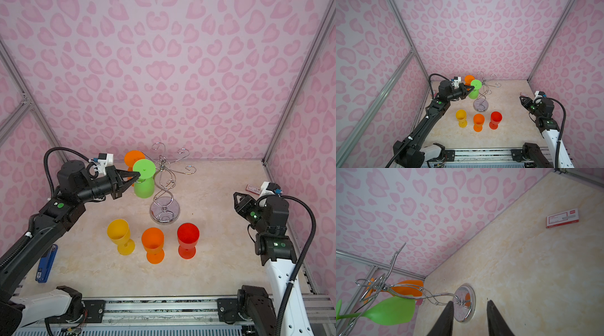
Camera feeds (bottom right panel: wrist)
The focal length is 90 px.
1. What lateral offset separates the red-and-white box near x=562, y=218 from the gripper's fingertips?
It's 28.6 cm to the right.
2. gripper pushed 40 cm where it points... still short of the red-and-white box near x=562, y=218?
no
